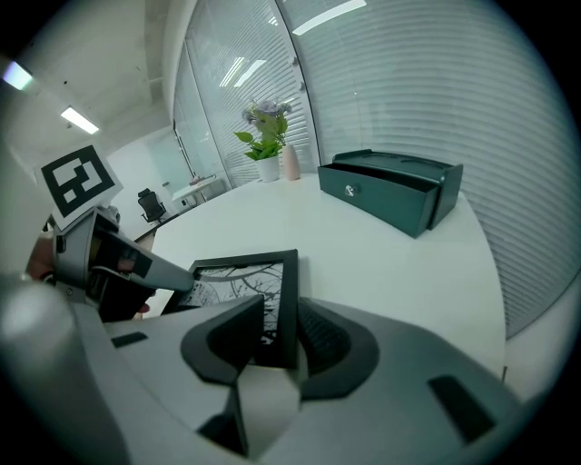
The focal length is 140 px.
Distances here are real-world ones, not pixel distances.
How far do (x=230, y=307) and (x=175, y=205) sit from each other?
4.306 meters

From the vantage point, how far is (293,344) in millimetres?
91

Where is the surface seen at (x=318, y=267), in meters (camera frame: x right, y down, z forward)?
(0.035, 0.040, 0.145)

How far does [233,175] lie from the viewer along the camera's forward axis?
1135mm

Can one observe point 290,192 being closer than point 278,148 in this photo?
Yes

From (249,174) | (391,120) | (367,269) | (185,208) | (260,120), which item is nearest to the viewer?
(367,269)

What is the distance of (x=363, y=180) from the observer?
186mm

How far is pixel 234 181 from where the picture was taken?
118.9cm

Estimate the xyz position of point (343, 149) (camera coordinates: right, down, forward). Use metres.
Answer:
(0.192, -0.274, 0.399)

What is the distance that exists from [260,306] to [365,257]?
0.120 meters

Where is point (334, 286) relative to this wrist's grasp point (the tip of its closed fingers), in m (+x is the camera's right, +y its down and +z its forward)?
(0.053, 0.000, 0.016)

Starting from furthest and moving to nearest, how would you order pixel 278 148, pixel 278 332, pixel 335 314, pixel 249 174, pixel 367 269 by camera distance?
1. pixel 249 174
2. pixel 278 148
3. pixel 367 269
4. pixel 278 332
5. pixel 335 314

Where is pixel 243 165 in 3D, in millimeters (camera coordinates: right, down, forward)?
(-305, -473, 912)

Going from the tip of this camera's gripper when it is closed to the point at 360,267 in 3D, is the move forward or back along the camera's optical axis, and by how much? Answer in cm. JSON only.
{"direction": "forward", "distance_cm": 2.5}

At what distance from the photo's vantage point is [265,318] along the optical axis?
0.110 metres

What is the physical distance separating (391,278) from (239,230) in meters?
0.248

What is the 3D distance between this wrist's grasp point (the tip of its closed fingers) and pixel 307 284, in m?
0.037

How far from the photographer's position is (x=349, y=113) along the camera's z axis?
31.4cm

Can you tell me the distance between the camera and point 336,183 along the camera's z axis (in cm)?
25.4

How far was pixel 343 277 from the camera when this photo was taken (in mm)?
128

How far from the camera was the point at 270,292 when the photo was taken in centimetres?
12.6

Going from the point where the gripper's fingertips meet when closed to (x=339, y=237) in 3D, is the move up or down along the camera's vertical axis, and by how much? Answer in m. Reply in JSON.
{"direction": "up", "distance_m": 0.045}

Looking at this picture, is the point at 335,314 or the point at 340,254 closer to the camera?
the point at 335,314

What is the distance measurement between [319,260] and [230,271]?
0.345 ft

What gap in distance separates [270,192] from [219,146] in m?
1.052

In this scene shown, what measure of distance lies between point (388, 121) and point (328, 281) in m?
0.433

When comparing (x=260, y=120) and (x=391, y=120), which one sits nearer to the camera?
(x=391, y=120)
